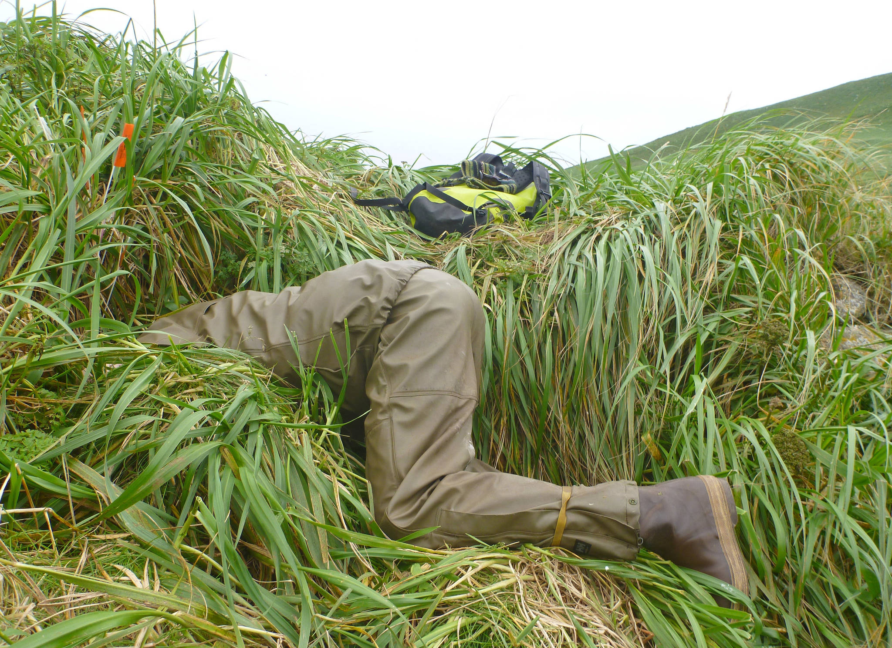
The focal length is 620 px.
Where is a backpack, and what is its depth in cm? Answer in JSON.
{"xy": [472, 196], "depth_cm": 229.0}
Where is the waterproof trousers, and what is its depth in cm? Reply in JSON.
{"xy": [412, 403], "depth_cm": 140.2}
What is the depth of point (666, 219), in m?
1.787
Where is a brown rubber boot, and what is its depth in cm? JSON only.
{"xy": [694, 528], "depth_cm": 127.1}
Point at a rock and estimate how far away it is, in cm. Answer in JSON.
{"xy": [852, 338], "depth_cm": 173.7}
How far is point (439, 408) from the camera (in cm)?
141.2
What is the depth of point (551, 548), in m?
1.324
